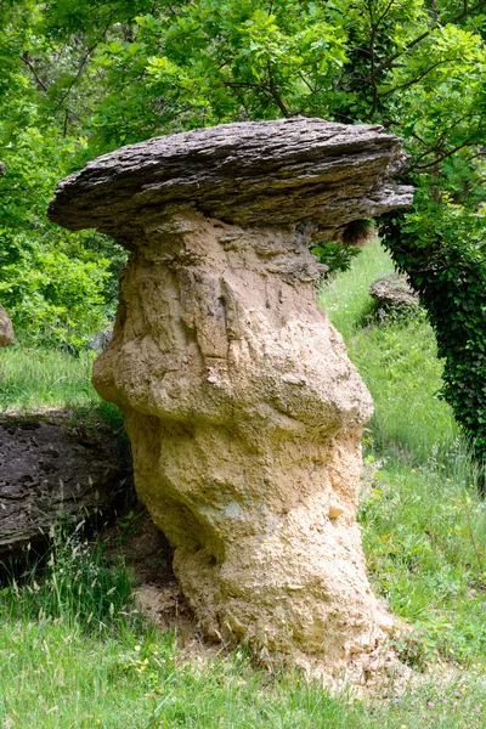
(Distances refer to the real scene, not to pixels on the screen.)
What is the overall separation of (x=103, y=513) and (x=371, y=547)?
78.3 inches

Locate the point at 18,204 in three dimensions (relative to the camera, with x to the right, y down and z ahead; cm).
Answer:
(-255, -182, 908)

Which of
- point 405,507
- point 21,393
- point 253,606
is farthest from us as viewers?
point 21,393

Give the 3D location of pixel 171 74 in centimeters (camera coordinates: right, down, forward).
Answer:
(-60, -245, 675)

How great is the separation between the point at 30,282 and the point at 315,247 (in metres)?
3.09

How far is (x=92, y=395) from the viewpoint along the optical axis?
25.2 ft

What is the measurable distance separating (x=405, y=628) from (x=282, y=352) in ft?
6.28

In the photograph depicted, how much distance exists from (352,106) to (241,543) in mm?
5078

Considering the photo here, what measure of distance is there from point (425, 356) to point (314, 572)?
354 inches

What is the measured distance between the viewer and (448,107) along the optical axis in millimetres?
7270

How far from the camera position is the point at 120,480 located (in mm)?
6148

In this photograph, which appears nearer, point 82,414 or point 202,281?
point 202,281

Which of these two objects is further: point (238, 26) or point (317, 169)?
point (238, 26)

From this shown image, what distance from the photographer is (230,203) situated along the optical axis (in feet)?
15.6

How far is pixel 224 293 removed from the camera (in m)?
4.68

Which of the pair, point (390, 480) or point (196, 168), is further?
point (390, 480)

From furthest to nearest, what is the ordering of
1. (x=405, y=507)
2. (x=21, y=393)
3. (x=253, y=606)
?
(x=21, y=393) → (x=405, y=507) → (x=253, y=606)

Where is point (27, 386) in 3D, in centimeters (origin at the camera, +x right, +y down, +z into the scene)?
(-226, 24, 838)

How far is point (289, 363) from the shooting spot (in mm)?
4582

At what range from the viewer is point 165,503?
518cm

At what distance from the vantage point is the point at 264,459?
4.66 m

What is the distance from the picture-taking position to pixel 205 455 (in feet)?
15.3

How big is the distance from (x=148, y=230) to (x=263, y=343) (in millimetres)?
1004
